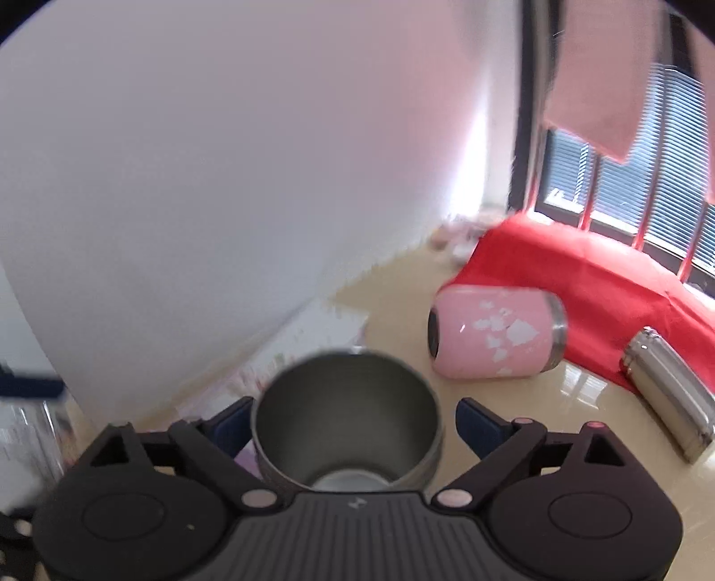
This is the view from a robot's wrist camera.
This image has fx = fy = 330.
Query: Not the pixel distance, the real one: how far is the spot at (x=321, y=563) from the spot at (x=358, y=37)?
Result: 42.8 cm
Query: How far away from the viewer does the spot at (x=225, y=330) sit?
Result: 31.4 cm
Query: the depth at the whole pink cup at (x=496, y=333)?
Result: 25.4 cm
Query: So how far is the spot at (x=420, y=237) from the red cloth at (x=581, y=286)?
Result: 29.2 cm
